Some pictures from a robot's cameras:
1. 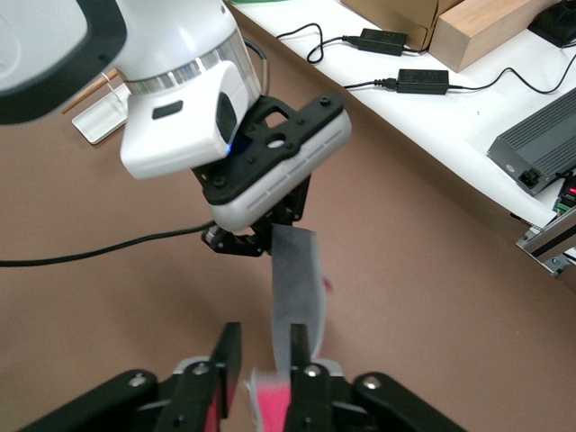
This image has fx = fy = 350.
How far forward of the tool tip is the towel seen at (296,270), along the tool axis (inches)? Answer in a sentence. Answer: The towel seen at (296,270) is 5 in ahead.
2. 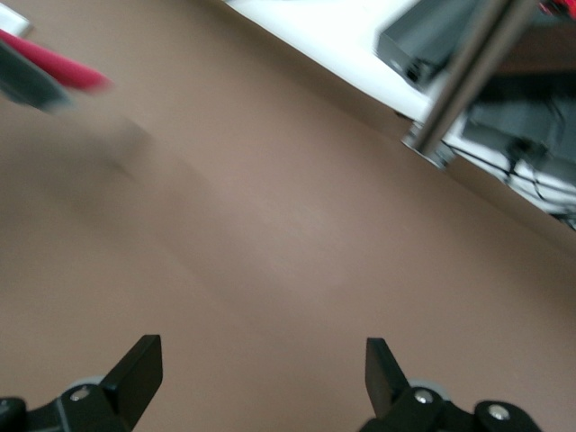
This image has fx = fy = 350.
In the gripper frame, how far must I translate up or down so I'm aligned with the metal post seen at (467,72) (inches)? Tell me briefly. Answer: Just 8 in up.
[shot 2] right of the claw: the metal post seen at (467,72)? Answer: Yes.
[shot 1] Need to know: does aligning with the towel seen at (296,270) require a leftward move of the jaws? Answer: No.
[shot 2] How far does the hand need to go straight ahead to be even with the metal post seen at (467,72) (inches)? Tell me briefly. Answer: Approximately 10 in.
